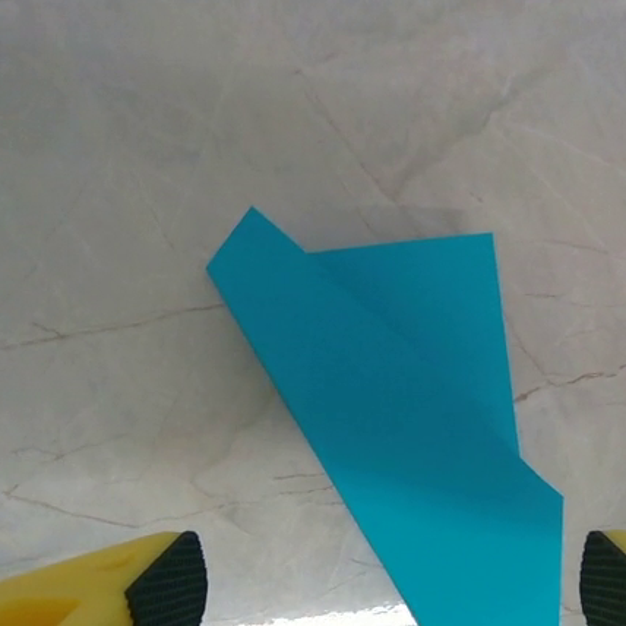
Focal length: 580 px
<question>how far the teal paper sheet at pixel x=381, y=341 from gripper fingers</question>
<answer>6.9 centimetres.</answer>
